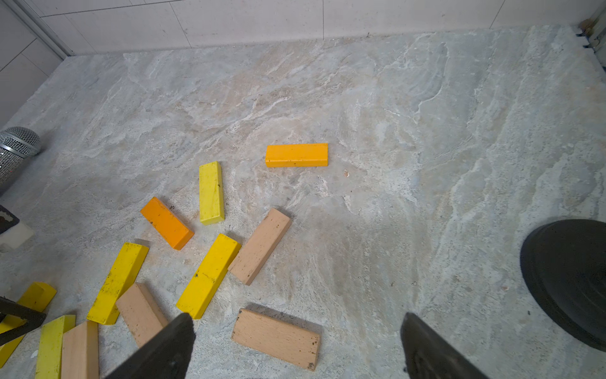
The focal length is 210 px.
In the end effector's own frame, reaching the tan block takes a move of 2 centimeters to the left, 12 centimeters down and 7 centimeters forward.
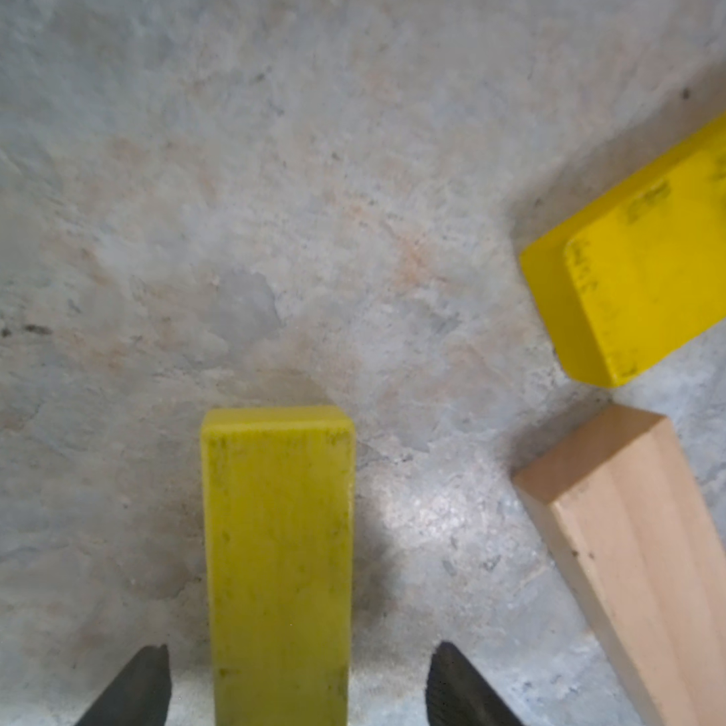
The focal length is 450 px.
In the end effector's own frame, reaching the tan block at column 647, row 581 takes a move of 8 centimeters to the right, 1 centimeter up and 1 centimeter forward.
